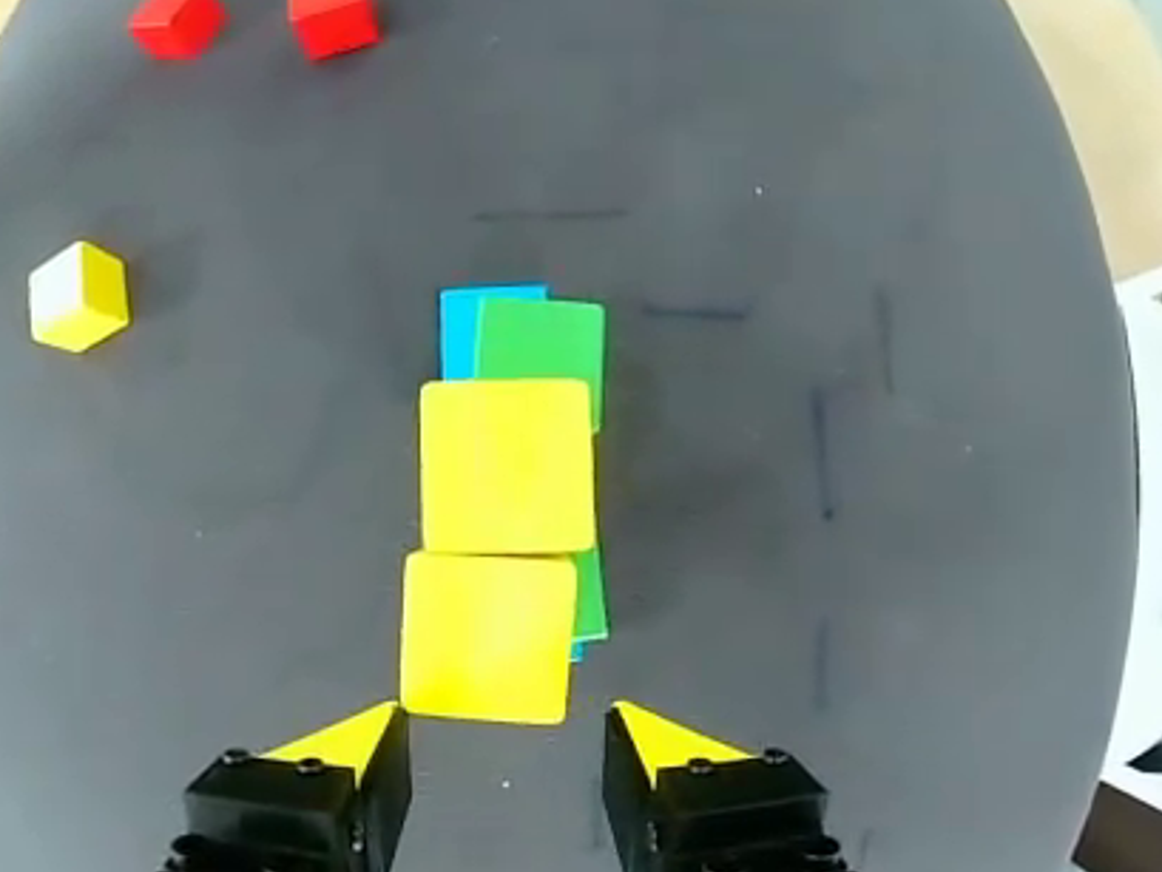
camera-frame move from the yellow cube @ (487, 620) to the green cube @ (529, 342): 0.3 inches right, 2.2 inches up and 1.1 inches forward
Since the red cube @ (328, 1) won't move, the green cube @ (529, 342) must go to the left in the image to meet it.
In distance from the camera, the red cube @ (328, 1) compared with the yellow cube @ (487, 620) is farther.
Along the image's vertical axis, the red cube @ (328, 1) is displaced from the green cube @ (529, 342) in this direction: up.
